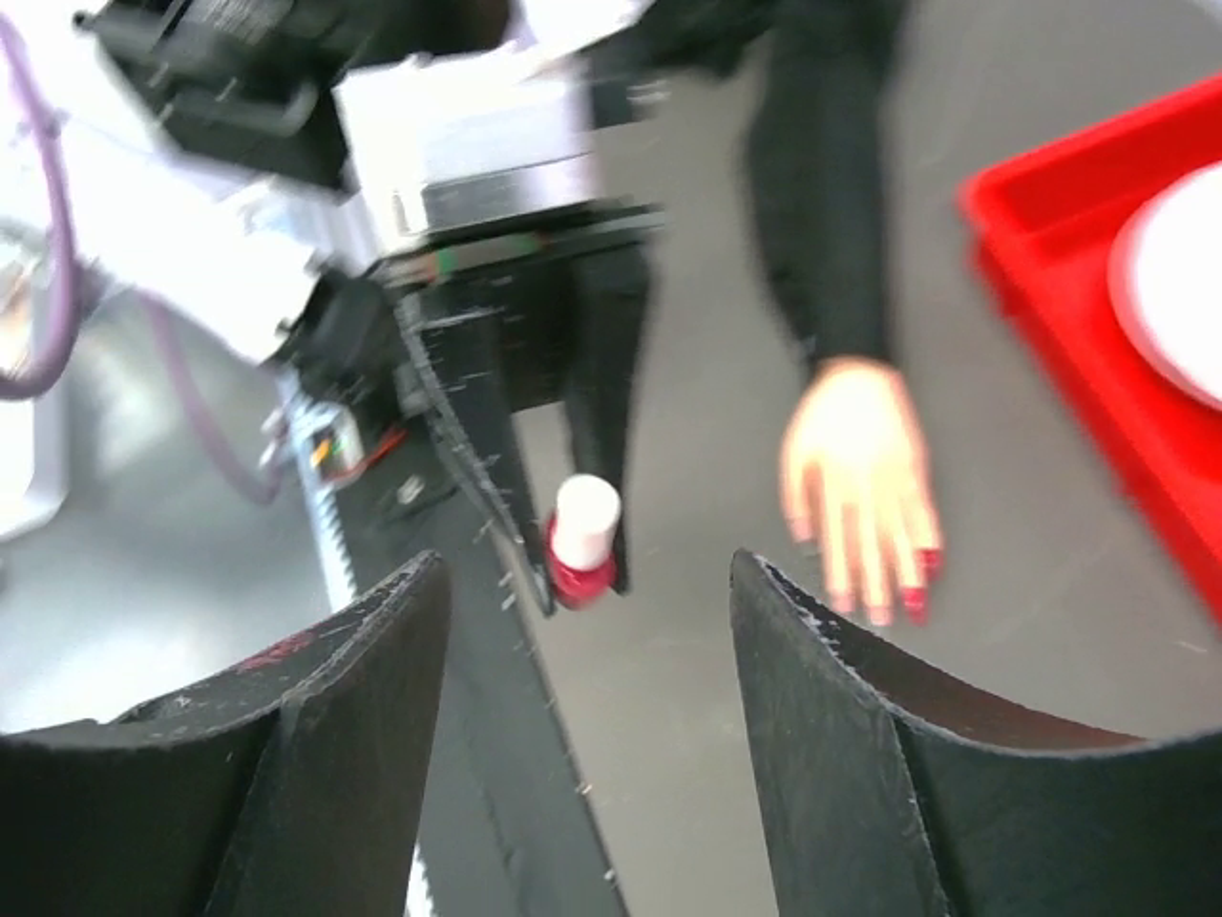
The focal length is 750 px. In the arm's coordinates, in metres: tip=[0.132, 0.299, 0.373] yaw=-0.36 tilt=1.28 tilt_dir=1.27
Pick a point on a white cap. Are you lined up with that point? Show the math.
White cap: at (587, 501)
Where the gripper would land if lowered straight down: (698, 714)
Offset right in the image ~ -0.009 m
Offset up in the image ~ 0.027 m
Image right, in the arm's axes = (cos(yaw), sin(yaw)) = (cos(-0.36), sin(-0.36)) = (0.936, -0.352)
Image up, in the arm's axes = (-sin(yaw), cos(yaw)) = (0.352, 0.936)
Move = offset right * image right + offset up * image up = -0.009 * (0.936, -0.352) + 0.027 * (0.352, 0.936) = (0.001, 0.028) m
Goal = tip + move = (0.132, 0.299) + (0.001, 0.028) = (0.133, 0.327) m
Length of the move = sqrt(0.001**2 + 0.028**2) = 0.028 m
Lined up (within 0.02 m)? 0.028 >= 0.02, so no
